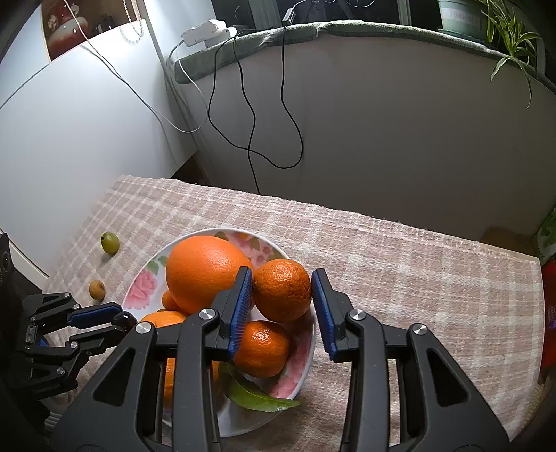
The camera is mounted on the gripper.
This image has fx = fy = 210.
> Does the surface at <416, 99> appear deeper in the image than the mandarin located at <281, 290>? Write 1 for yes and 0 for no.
1
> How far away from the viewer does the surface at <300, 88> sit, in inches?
15 in
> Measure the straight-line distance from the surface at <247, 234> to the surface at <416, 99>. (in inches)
15 in
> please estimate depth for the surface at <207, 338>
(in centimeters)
7 cm
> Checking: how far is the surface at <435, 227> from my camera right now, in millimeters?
494 mm
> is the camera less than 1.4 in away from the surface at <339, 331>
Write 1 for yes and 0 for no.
0
